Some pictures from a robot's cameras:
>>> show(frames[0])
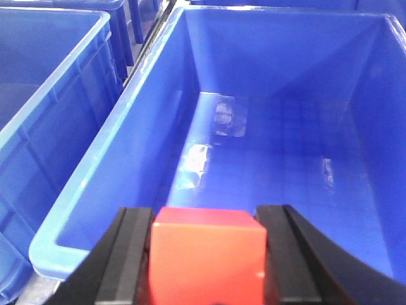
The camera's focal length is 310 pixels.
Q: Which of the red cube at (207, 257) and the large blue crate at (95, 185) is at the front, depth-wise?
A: the red cube
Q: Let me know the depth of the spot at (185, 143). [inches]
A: approx. 21.0 inches
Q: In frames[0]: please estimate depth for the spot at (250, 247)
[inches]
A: approx. 3.5 inches
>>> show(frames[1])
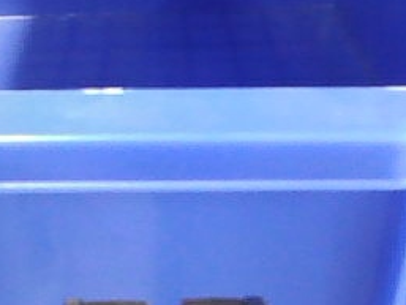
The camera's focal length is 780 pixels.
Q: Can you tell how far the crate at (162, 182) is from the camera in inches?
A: approx. 7.4 inches
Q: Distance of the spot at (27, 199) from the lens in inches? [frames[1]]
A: approx. 7.8 inches
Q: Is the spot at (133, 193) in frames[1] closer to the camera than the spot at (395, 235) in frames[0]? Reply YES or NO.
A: YES
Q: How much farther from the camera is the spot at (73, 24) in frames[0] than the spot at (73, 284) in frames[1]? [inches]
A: 12.8 inches
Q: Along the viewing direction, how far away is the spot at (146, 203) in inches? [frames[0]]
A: approx. 16.5 inches
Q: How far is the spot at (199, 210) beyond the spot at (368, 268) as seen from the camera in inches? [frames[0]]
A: approx. 1.4 inches
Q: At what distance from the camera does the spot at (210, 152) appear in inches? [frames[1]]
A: approx. 7.2 inches
